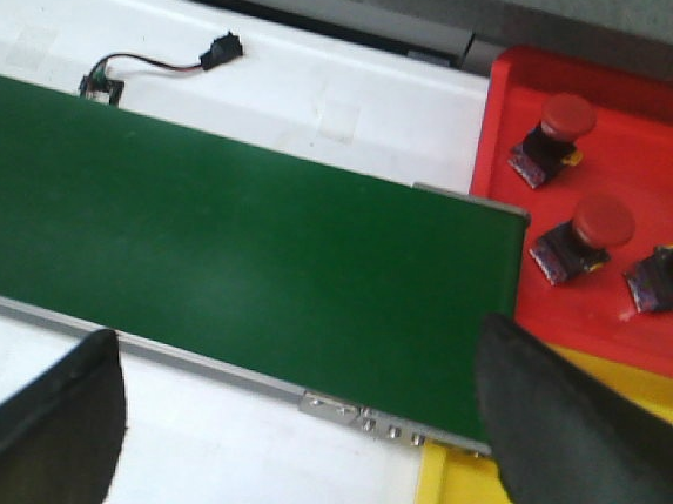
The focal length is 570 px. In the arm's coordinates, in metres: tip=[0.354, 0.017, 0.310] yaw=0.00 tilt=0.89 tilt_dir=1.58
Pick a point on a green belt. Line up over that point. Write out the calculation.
Green belt: pixel (193, 234)
Where the gripper would land: (310, 489)
Error right in the picture ≈ -0.069 m
Error up in the picture ≈ 0.141 m
Picture right, in the arm's axes = (cos(yaw), sin(yaw)) = (cos(0.00), sin(0.00)) = (1.000, 0.000)
Picture up, in the arm's axes = (-sin(yaw), cos(yaw)) = (0.000, 1.000)
Move = error right * picture right + error up * picture up = -0.069 * (1.000, 0.000) + 0.141 * (0.000, 1.000) = (-0.069, 0.141) m
New position = tip + move = (0.354, 0.017) + (-0.069, 0.141) = (0.285, 0.158) m
Length of the move = sqrt((-0.069)^2 + 0.141^2) = 0.157 m
Lined up before the move (within 0.02 m)? 0.157 >= 0.02, so no
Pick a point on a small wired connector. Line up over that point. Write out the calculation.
Small wired connector: pixel (215, 52)
Where the gripper would land: (310, 489)
Error right in the picture ≈ -0.071 m
Error up in the picture ≈ 0.343 m
Picture right, in the arm's axes = (cos(yaw), sin(yaw)) = (cos(0.00), sin(0.00)) = (1.000, 0.000)
Picture up, in the arm's axes = (-sin(yaw), cos(yaw)) = (0.000, 1.000)
Move = error right * picture right + error up * picture up = -0.071 * (1.000, 0.000) + 0.343 * (0.000, 1.000) = (-0.071, 0.343) m
New position = tip + move = (0.354, 0.017) + (-0.071, 0.343) = (0.283, 0.360) m
Length of the move = sqrt((-0.071)^2 + 0.343^2) = 0.350 m
Lined up before the move (within 0.02 m)? 0.350 >= 0.02, so no
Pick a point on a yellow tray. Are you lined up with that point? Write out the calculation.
Yellow tray: pixel (452, 482)
Where the gripper would land: (310, 489)
Error right in the picture ≈ 0.091 m
Error up in the picture ≈ 0.002 m
Picture right, in the arm's axes = (cos(yaw), sin(yaw)) = (cos(0.00), sin(0.00)) = (1.000, 0.000)
Picture up, in the arm's axes = (-sin(yaw), cos(yaw)) = (0.000, 1.000)
Move = error right * picture right + error up * picture up = 0.091 * (1.000, 0.000) + 0.002 * (0.000, 1.000) = (0.091, 0.002) m
New position = tip + move = (0.354, 0.017) + (0.091, 0.002) = (0.445, 0.019) m
Length of the move = sqrt(0.091^2 + 0.002^2) = 0.091 m
Lined up (within 0.02 m)? 0.091 >= 0.02, so no
